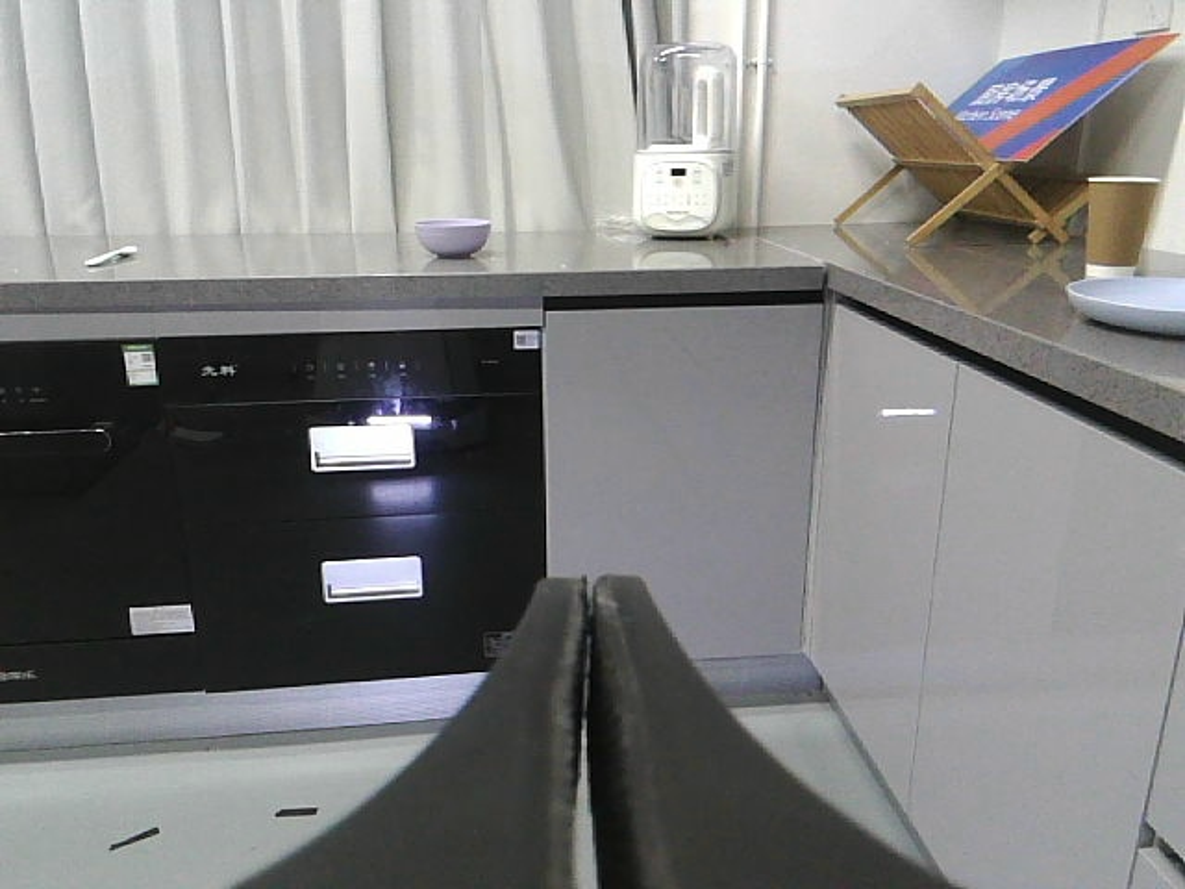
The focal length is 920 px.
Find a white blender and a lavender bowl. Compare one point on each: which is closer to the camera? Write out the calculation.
White blender: at (686, 158), depth ≈ 175.3 cm
Lavender bowl: at (454, 239), depth ≈ 153.8 cm
Depths: 153.8 < 175.3
Closer: lavender bowl
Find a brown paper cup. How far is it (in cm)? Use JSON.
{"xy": [1121, 199], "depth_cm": 121.0}
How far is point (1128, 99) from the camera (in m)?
1.60
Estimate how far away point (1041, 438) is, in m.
0.91
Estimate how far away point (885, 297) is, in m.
1.27
